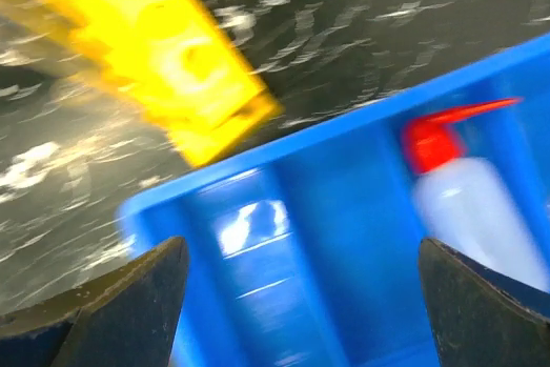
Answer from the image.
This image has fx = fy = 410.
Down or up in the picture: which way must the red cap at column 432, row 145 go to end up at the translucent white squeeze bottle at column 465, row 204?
down

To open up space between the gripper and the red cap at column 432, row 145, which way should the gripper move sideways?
left

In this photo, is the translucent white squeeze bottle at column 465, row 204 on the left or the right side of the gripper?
right

